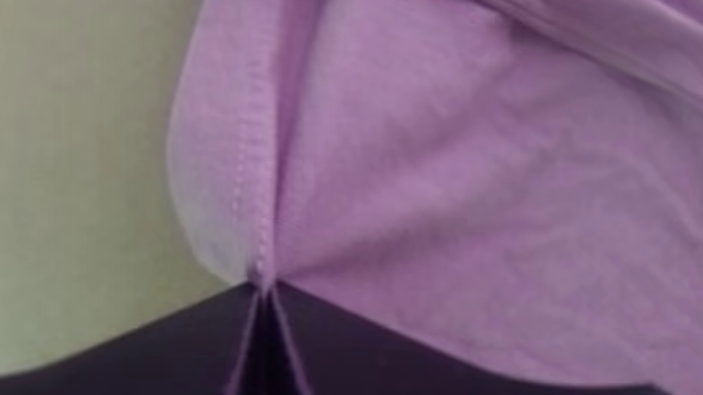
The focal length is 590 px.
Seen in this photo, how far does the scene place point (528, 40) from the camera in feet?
0.710

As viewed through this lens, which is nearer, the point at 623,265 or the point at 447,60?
the point at 447,60

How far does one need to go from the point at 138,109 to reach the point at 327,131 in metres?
0.068

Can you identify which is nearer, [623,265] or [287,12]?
[287,12]

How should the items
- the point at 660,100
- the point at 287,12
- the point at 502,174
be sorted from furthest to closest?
the point at 660,100 > the point at 502,174 > the point at 287,12

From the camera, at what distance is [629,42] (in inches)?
8.84

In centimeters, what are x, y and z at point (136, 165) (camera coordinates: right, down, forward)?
(-7.2, -1.0, 19.1)

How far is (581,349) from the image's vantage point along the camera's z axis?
23.3 centimetres

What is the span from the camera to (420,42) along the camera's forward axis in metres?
0.194

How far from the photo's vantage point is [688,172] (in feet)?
0.834

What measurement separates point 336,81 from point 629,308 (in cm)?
16.7

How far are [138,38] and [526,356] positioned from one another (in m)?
0.191

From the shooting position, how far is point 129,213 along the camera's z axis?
7.46 inches

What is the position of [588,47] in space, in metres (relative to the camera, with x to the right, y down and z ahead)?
(0.098, -0.058, 0.223)

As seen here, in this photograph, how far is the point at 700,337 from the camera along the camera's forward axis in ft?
0.831

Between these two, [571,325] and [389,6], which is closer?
[389,6]

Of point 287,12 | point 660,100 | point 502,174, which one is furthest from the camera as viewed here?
point 660,100

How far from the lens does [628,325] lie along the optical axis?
0.240 metres

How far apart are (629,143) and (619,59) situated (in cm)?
3.8

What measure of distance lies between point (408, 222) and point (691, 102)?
160mm

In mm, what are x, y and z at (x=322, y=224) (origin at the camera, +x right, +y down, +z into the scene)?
(-9, 8, 178)

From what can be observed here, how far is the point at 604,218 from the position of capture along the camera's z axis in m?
0.238

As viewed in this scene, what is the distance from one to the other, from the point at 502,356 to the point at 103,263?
5.98 inches
